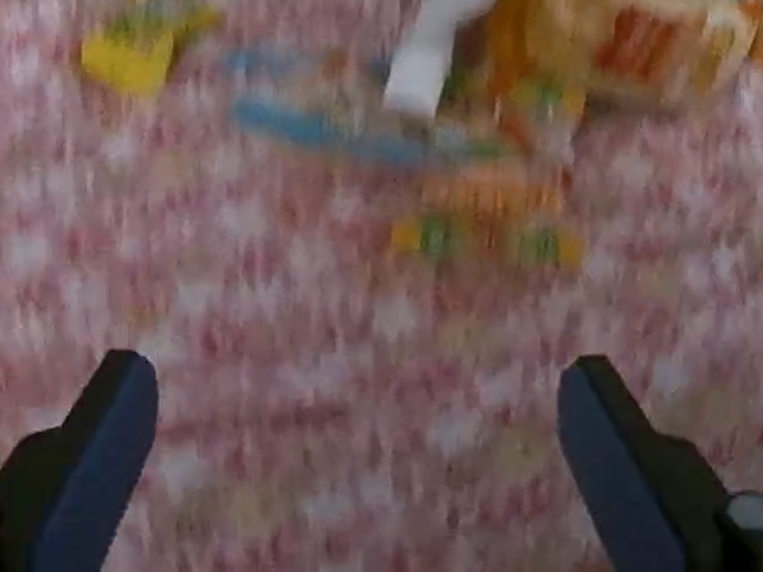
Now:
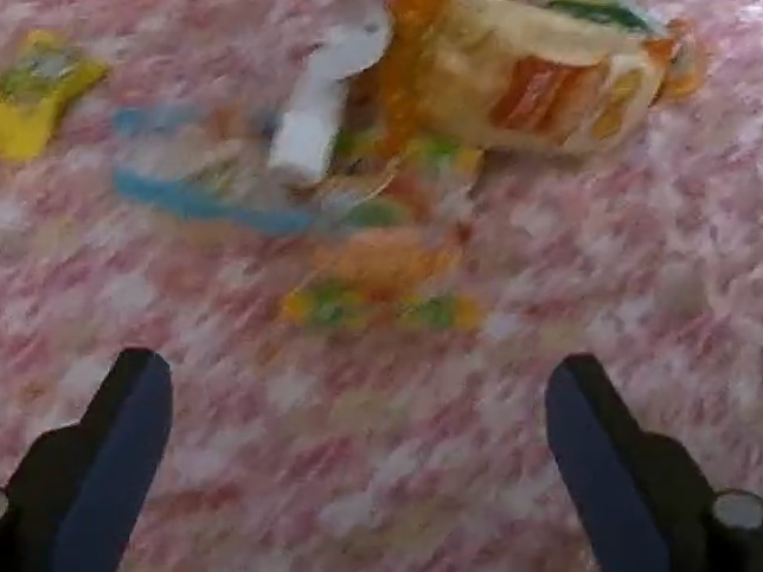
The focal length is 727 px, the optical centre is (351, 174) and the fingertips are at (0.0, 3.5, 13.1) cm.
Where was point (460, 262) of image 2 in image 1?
[563, 202]
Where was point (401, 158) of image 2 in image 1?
[508, 99]
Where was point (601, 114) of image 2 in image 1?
[697, 67]
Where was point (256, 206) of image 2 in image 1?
[369, 143]
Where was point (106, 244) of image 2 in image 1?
[220, 176]
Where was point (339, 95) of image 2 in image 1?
[450, 39]
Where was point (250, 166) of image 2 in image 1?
[363, 105]
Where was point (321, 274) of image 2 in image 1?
[430, 207]
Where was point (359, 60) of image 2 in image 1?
[469, 7]
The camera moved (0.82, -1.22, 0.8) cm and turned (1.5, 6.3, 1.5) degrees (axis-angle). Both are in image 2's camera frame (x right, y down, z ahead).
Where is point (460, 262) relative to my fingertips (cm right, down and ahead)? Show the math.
In image 1: (563, 202)
Lens distortion: small
Without the rotation = (563, 202) rotated by (-1.5, -6.3, -1.5) degrees = (480, 216)
Shift in y = 216 - 262 = -46 px
Pixels from centre = 216 - 174 = 42 px
Depth = (focal length × move down - pixels from centre × move ahead) / shift = (727 × (-1.22) - 42 × 0.8) / (-46) = (-886.94 - 33.6) / (-46) = -920.54 / (-46) = 20.0 cm
Right of the camera = (x - centre x) × depth / focal length = (460 - 351) × 20.0 / 727 = 3.0 cm
Down from the camera = (y - centre y) × depth / focal length = (262 - 174) × 20.0 / 727 = 2.4 cm
From the fingertips = (right, down, depth) - fingertips = (3.0, 2.4, 20.0) - (0.0, 3.5, 13.1) = (3.0, -1.1, 6.9) cm
If I closed now, would that point be between the fingertips? no
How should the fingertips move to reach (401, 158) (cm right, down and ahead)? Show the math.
In image 1: (508, 99)
Lens distortion: small
Without the rotation = (508, 99) rotated by (-1.5, -6.3, -1.5) degrees = (424, 116)
Shift in y = 116 - 158 = -42 px
Pixels from centre = 116 - 174 = -58 px
Depth = (focal length × move down - pixels from centre × move ahead) / shift = (727 × (-1.22) - (-58) × 0.8) / (-42) = (-886.94 - (-46.4)) / (-42) = -840.54 / (-42) = 20.0 cm
Right of the camera = (x - centre x) × depth / focal length = (401 - 351) × 20.0 / 727 = 1.4 cm
Down from the camera = (y - centre y) × depth / focal length = (158 - 174) × 20.0 / 727 = -0.4 cm
From the fingertips = (right, down, depth) - fingertips = (1.4, -0.4, 20.0) - (0.0, 3.5, 13.1) = (1.4, -3.9, 6.9) cm
If I closed now, would that point be between the fingertips? no
